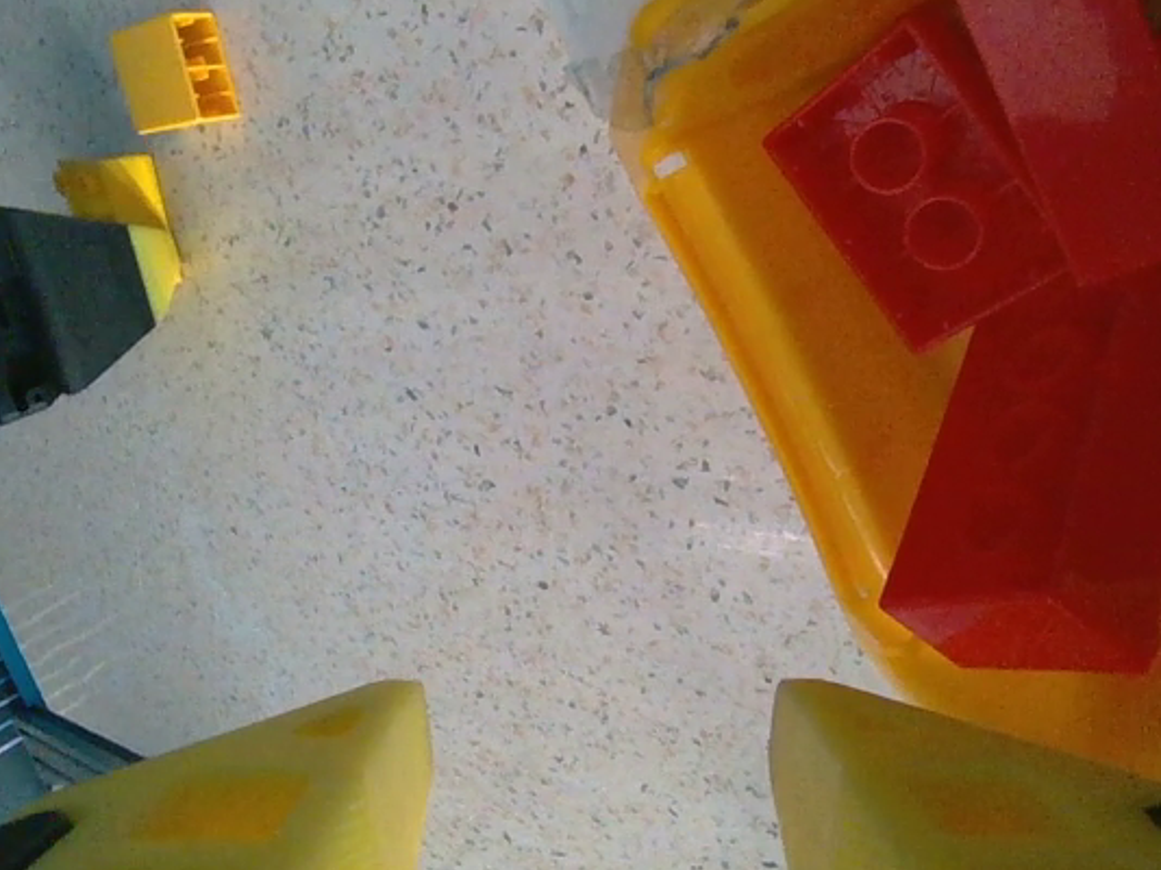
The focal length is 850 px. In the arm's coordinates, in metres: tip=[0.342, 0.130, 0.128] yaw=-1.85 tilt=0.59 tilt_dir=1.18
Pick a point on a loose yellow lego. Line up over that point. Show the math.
Loose yellow lego: pixel (181, 70)
Going straight down, the gripper lands at: (831, 460)
Gap right in the image ≈ -0.215 m
Gap up in the image ≈ 0.064 m
Image right, in the arm's axes = (cos(yaw), sin(yaw)) = (cos(-1.85), sin(-1.85)) = (-0.276, -0.961)
Image up, in the arm's axes = (-sin(yaw), cos(yaw)) = (0.961, -0.276)
Move = gap right × image right + gap up × image up = -0.215 × (-0.276, -0.961) + 0.064 × (0.961, -0.276) = (0.121, 0.189) m
New position = tip + move = (0.342, 0.130) + (0.121, 0.189) = (0.463, 0.319) m
Length of the move = √(0.121² + 0.189²) = 0.224 m
Lined up before the move (within 0.02 m)? 0.224 ≥ 0.02, so no
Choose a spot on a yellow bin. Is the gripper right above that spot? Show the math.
Yellow bin: pixel (757, 331)
Going straight down, the gripper lands at: (831, 460)
Gap right in the image ≈ -0.015 m
Gap up in the image ≈ 0.021 m
Image right, in the arm's axes = (cos(yaw), sin(yaw)) = (cos(-1.85), sin(-1.85)) = (-0.276, -0.961)
Image up, in the arm's axes = (-sin(yaw), cos(yaw)) = (0.961, -0.276)
Move = gap right × image right + gap up × image up = -0.015 × (-0.276, -0.961) + 0.021 × (0.961, -0.276) = (0.024, 0.009) m
New position = tip + move = (0.342, 0.130) + (0.024, 0.009) = (0.366, 0.139) m
Length of the move = √(0.024² + 0.009²) = 0.026 m
Lined up (within 0.02 m)? 0.026 ≥ 0.02, so no
